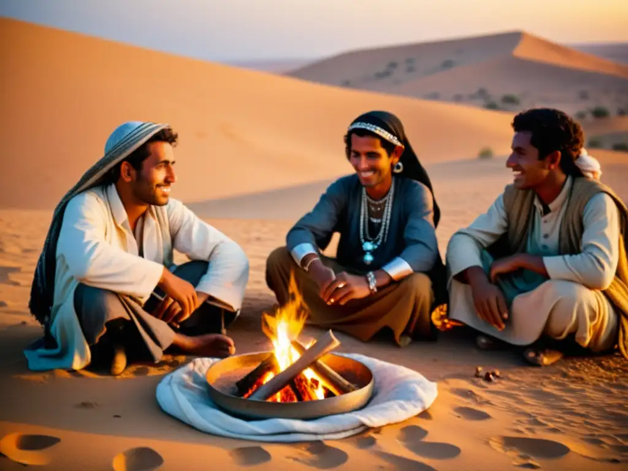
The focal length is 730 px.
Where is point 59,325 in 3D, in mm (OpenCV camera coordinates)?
(-1548, 546, 4410)

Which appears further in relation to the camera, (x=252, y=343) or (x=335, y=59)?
(x=335, y=59)

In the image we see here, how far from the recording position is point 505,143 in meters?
28.6

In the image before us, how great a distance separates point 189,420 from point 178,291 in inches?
44.0

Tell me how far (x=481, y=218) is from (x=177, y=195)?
39.6 feet

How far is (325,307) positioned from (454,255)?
1.06 meters

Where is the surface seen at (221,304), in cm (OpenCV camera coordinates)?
(-64, 48, 501)

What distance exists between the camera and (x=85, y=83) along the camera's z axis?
23.5 metres

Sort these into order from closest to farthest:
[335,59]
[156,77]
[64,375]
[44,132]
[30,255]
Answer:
[64,375], [30,255], [44,132], [156,77], [335,59]

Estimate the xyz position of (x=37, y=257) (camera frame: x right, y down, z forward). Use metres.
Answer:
(-2.95, 0.24, 7.76)

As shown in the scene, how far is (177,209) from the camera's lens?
5.09m

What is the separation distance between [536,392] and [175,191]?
13.7 meters

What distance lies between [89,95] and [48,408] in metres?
20.2

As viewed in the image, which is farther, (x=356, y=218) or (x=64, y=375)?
(x=356, y=218)

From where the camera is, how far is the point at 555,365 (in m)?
4.88

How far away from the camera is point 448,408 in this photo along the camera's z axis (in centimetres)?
404

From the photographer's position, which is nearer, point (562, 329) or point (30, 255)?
point (562, 329)

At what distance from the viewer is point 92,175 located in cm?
459

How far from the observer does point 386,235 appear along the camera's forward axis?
554 cm

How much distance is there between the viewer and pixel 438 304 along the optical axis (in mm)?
5438

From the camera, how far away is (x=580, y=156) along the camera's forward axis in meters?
5.11

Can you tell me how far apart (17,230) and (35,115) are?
12.2 metres

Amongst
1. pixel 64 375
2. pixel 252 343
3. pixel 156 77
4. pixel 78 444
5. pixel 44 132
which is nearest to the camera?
pixel 78 444
